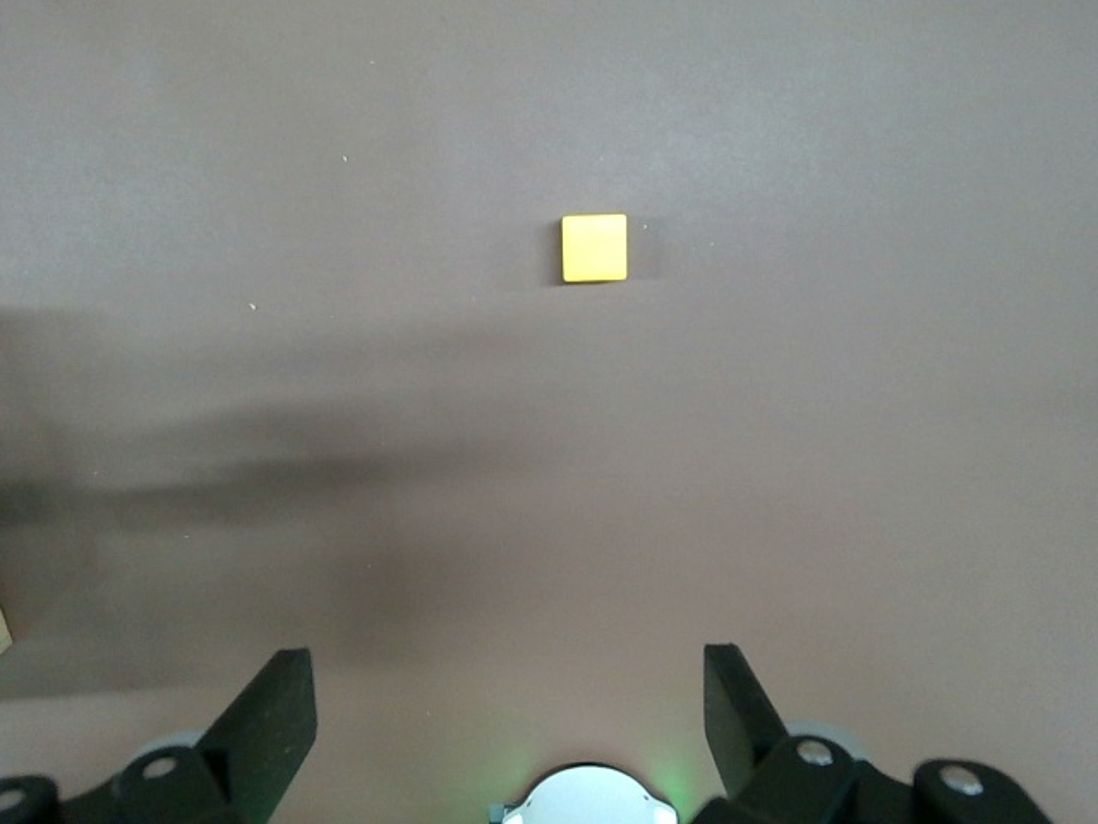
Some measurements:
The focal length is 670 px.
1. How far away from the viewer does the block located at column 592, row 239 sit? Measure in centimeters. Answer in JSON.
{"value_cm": 52.0}
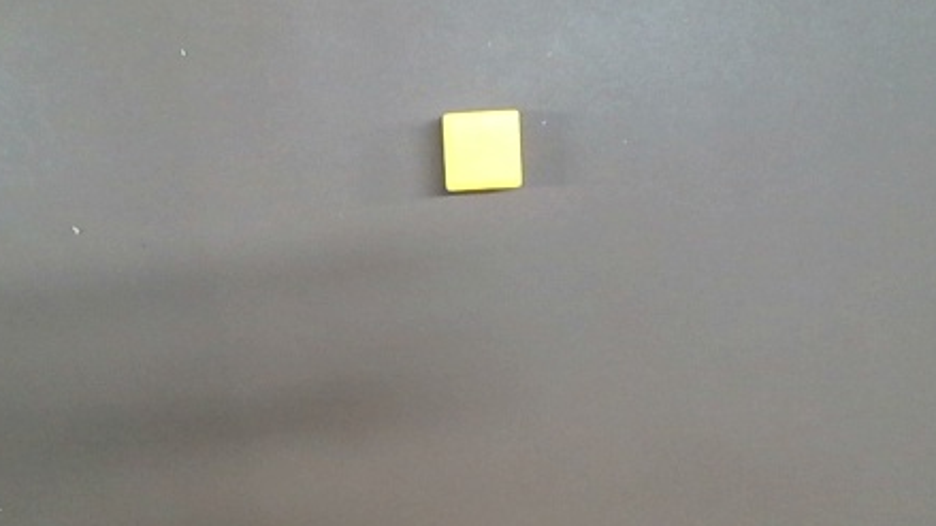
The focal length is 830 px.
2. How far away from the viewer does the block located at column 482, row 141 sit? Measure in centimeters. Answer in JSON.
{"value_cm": 54.0}
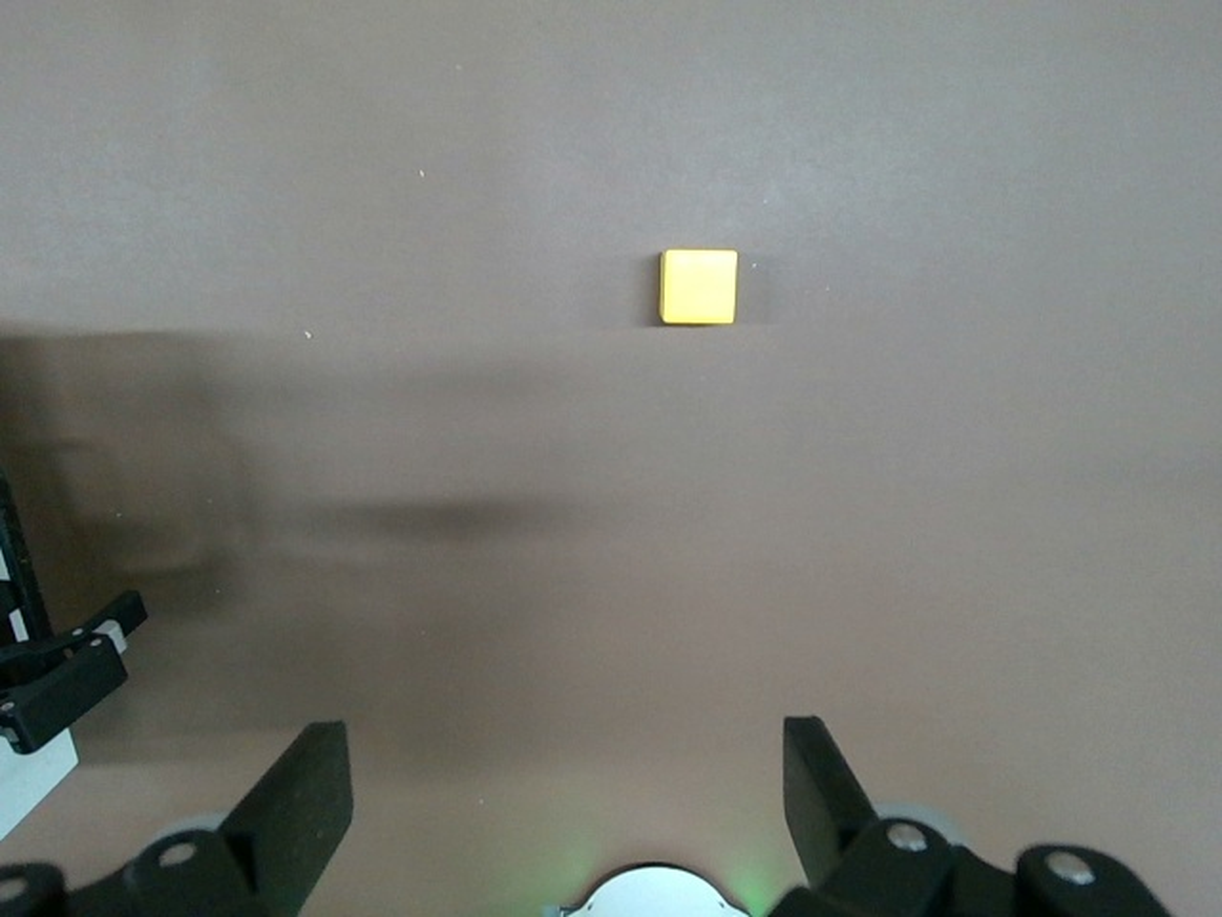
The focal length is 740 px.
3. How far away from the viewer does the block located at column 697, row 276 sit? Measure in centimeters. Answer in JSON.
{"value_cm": 51.6}
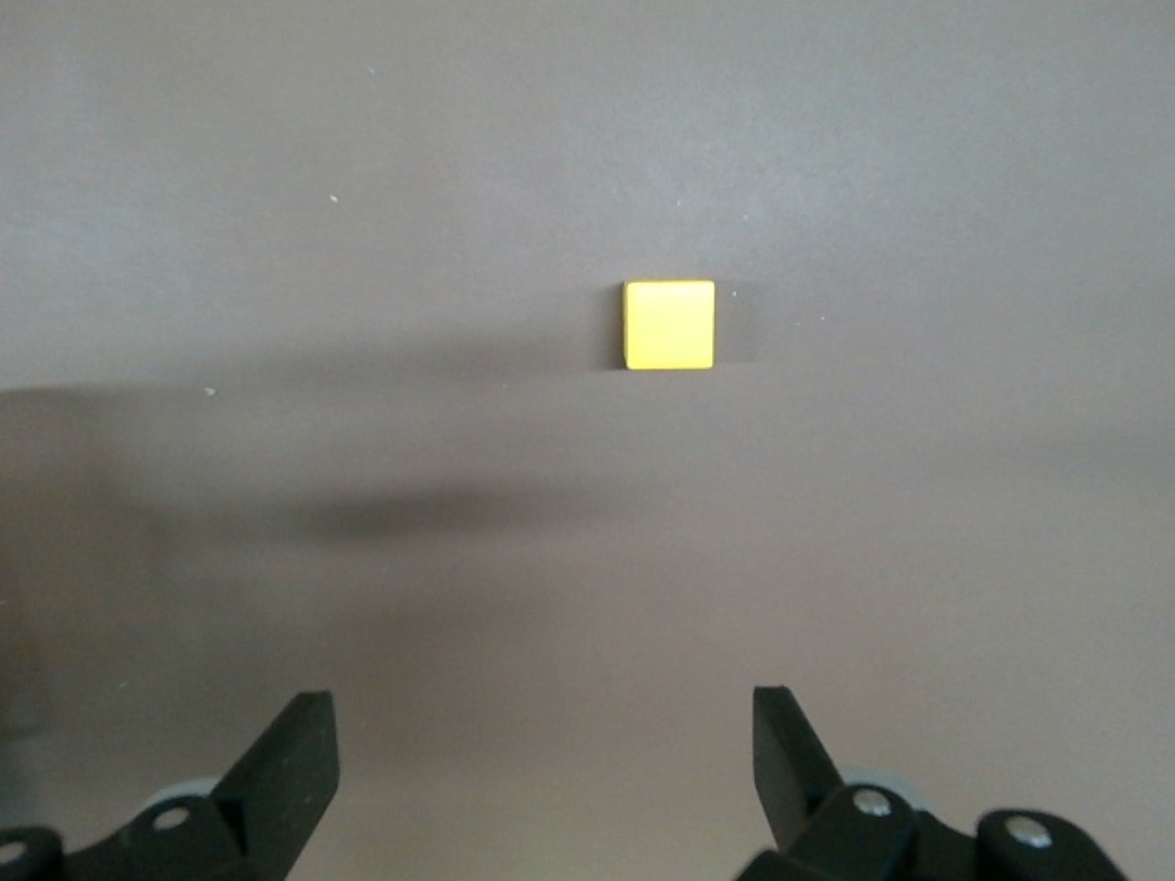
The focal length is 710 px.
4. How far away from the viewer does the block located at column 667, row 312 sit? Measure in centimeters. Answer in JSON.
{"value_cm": 40.9}
